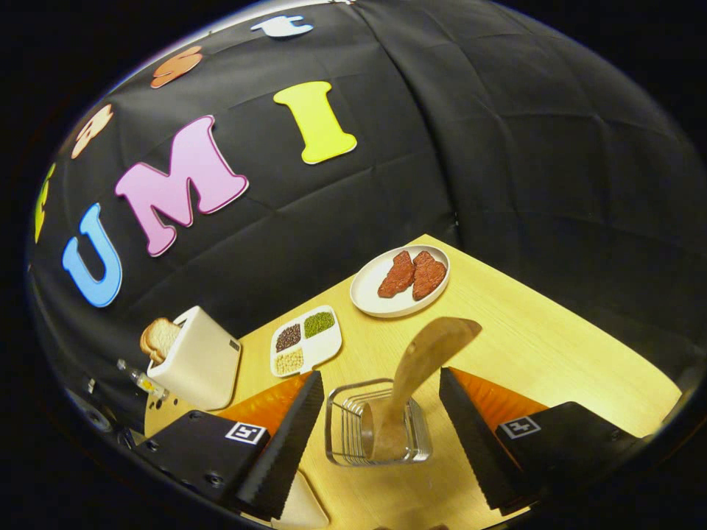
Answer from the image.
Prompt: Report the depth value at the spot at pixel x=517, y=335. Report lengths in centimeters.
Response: About 25.3 centimeters from the camera.

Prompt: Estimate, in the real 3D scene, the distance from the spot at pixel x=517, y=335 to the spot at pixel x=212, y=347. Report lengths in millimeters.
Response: They're about 562 millimeters apart.

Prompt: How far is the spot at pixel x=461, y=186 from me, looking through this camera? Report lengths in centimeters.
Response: 73.6 centimeters or so.

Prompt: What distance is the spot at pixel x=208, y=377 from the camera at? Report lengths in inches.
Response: Looks like 13.7 inches.

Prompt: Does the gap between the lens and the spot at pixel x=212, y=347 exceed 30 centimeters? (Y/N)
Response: Y

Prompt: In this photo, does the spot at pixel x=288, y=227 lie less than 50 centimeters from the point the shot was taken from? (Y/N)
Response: N

